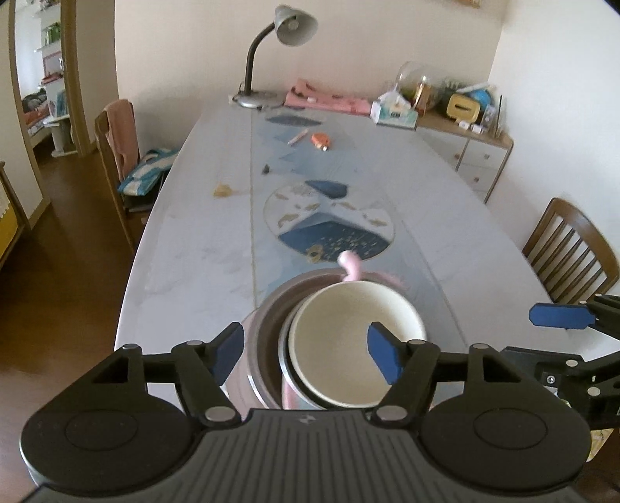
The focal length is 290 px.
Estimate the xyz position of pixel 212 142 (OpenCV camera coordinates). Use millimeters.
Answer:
(-263, -296, 723)

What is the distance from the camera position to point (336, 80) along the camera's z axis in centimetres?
117.7

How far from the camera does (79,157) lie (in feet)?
6.935

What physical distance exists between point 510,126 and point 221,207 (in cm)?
144.8

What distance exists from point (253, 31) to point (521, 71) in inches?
50.59

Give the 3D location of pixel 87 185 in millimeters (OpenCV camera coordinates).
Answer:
(-1769, -541, 1785)

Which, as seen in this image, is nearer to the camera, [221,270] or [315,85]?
[221,270]

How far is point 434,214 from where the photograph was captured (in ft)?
1.989

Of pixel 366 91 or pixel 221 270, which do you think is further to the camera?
pixel 366 91

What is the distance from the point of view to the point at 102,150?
0.779 metres

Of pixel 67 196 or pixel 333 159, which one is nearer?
pixel 333 159

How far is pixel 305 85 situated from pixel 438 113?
64.8cm

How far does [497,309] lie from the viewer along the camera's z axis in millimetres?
426

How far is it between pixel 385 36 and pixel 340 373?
139.3cm

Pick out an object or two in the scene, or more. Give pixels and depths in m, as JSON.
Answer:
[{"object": "white-lined pink bowl", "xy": [354, 345], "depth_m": 0.233}, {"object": "long table", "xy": [427, 193], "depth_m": 0.665}, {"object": "sideboard", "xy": [473, 150], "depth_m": 1.143}, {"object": "desk lamp", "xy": [293, 27], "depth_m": 0.755}]

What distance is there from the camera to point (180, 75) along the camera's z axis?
102.6 centimetres

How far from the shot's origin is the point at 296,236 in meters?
0.492

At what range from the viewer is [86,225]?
147.5 cm
